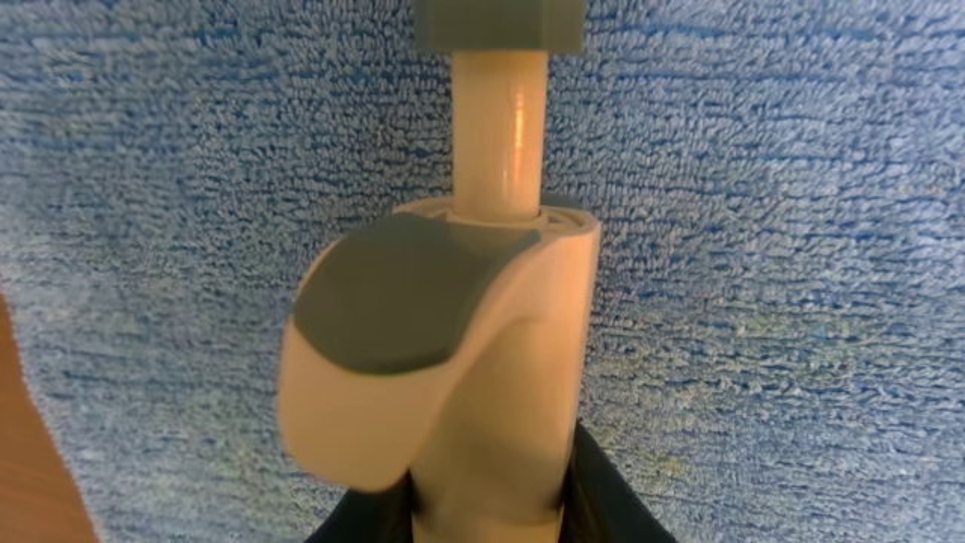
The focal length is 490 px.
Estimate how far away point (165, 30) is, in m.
0.105
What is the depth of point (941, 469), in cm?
11.7
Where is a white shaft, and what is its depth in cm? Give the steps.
Location: (498, 76)
Endpoints: (499, 52), (499, 222)
Size in the image = 222 - 52 = 170 px
Actual size: about 2.2 cm
Depth = focal length * actual size / size in the image = 490 * 2.2 / 170 = 6.3 cm
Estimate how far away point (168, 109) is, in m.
0.112
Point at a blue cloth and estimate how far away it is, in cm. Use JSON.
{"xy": [222, 127], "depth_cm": 11.2}
